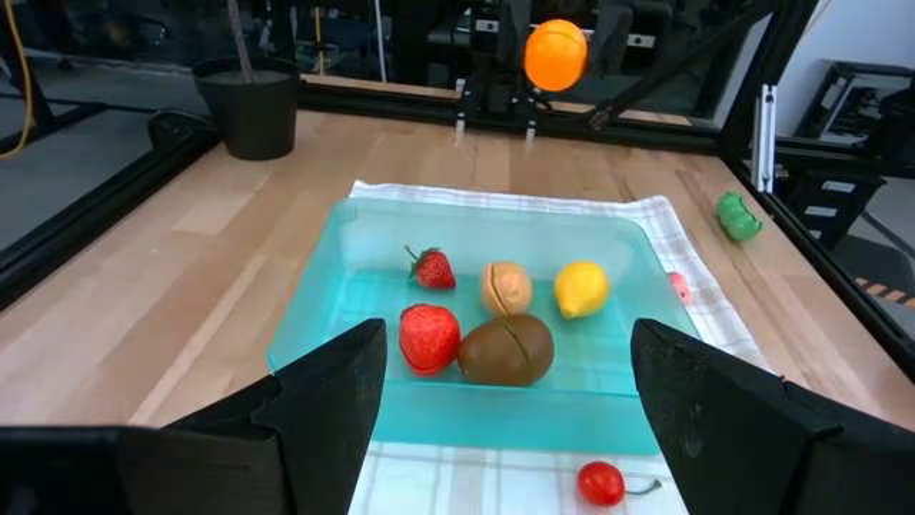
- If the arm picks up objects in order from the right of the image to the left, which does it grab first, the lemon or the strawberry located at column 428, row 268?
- the lemon
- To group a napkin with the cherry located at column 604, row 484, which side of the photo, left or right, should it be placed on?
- right
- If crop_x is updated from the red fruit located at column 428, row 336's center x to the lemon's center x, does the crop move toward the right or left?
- right
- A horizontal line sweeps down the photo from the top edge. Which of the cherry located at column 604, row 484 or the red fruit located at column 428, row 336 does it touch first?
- the red fruit
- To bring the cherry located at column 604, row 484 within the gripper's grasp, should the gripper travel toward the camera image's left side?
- no
